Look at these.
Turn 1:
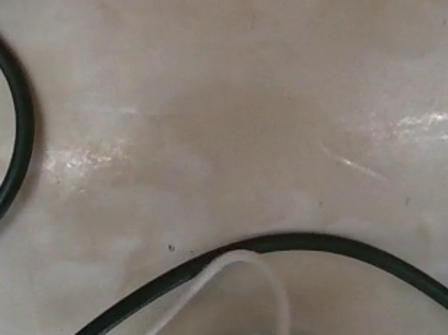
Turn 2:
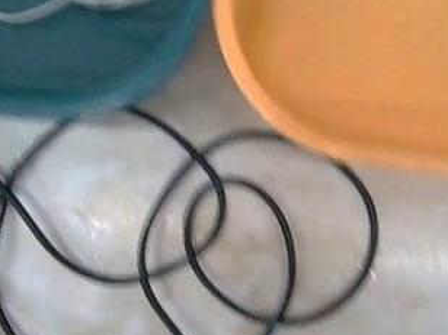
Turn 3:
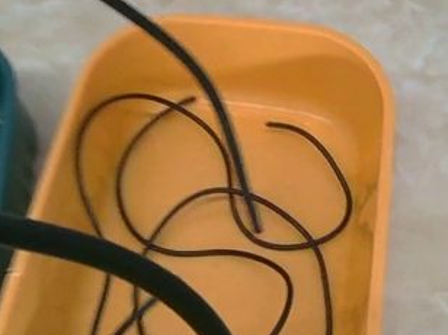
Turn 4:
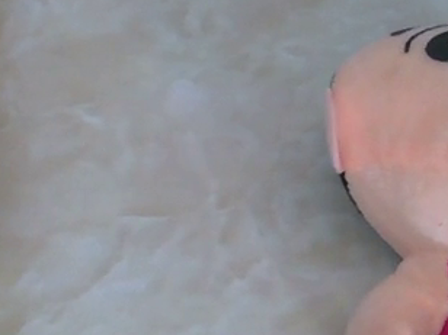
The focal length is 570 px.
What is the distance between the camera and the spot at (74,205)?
Depth: 26.1 centimeters.
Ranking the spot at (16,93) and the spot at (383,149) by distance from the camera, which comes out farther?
The spot at (16,93) is the farther one.
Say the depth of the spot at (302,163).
Looks like 27.0 centimeters.
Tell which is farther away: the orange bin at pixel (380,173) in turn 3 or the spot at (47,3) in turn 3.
The spot at (47,3) in turn 3 is farther.
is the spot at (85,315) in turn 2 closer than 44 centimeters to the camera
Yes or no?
yes
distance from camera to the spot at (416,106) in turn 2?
Somewhere near 22.8 centimeters.
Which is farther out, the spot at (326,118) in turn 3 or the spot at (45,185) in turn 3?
The spot at (326,118) in turn 3 sits farther back.
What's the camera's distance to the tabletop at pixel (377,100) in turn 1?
10.1 centimeters from the camera.
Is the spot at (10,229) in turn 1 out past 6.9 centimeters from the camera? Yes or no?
yes
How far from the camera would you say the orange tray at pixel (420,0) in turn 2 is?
Approximately 23.0 centimeters.
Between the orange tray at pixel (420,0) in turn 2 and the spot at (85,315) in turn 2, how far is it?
18.8 centimeters
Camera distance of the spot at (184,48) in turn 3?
31.9 centimeters.
